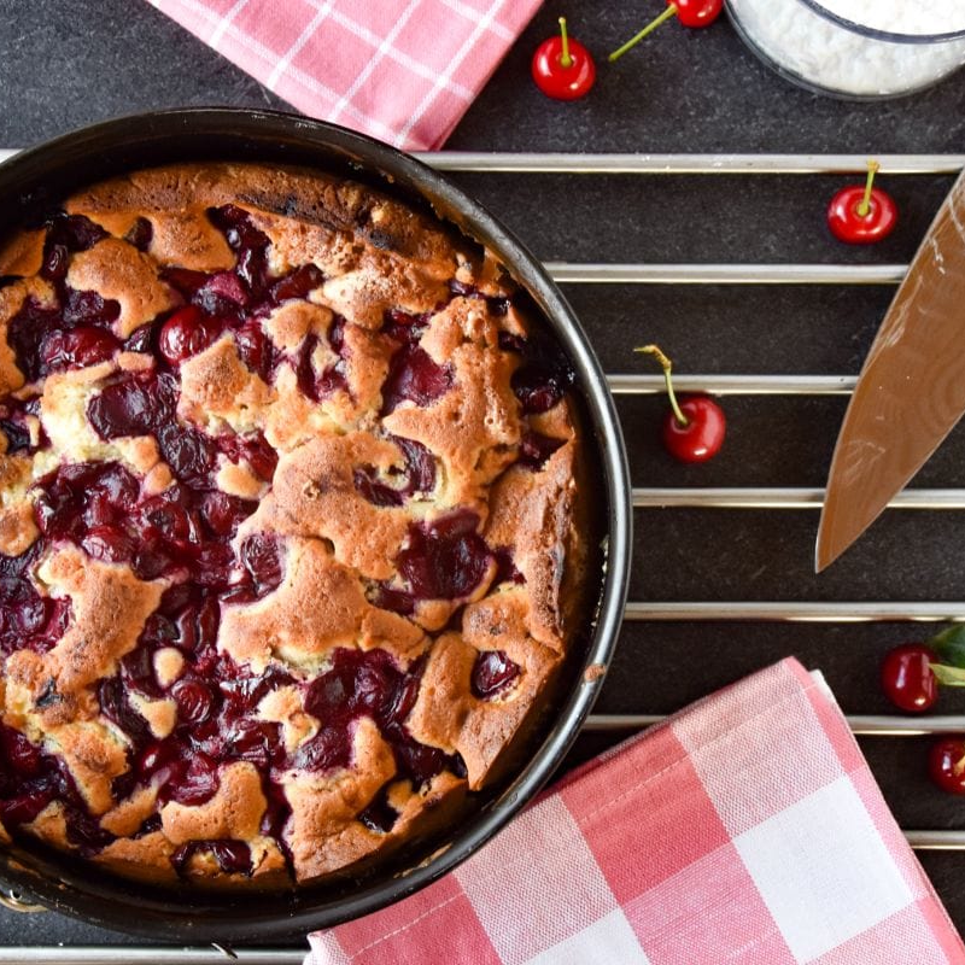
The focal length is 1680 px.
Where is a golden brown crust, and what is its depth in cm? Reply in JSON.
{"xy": [227, 528], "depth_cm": 52.1}
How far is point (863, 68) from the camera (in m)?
0.593
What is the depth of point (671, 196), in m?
0.609
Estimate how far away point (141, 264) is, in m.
0.526
